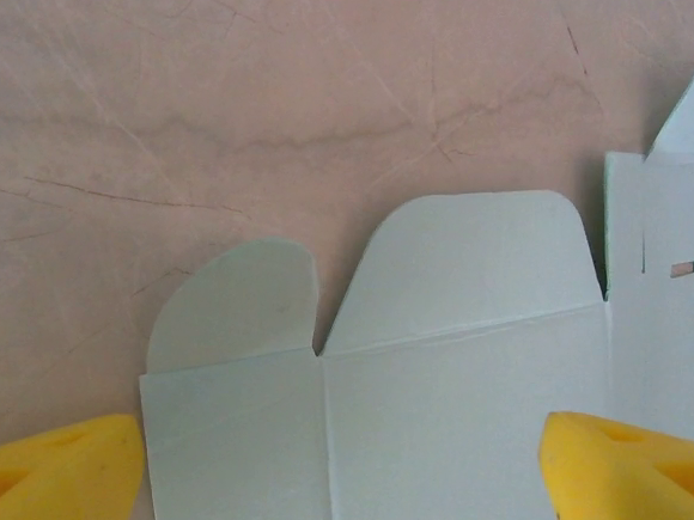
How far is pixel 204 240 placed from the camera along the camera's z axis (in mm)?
104

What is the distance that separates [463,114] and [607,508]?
10.3cm

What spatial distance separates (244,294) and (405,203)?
0.163 ft

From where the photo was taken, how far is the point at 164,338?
0.10 m

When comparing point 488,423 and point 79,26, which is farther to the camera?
point 488,423

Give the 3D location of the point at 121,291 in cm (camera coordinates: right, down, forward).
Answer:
(-4.7, 0.6, 9.6)

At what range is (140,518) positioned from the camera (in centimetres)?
10.0

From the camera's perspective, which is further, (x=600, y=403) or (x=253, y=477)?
(x=600, y=403)

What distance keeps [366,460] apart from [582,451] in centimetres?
6.1

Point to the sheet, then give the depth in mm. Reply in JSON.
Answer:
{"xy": [463, 367], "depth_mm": 140}

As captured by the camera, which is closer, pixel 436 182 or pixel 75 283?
pixel 75 283

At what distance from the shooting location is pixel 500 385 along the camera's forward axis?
0.484 ft

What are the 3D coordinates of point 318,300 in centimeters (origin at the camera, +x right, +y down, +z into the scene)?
(-0.7, 1.0, 11.8)

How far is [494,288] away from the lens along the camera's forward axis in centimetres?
14.4

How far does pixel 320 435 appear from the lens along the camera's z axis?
0.12 meters

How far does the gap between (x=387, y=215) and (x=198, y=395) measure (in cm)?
6.5

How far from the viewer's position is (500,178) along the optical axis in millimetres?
145

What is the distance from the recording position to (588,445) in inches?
3.08
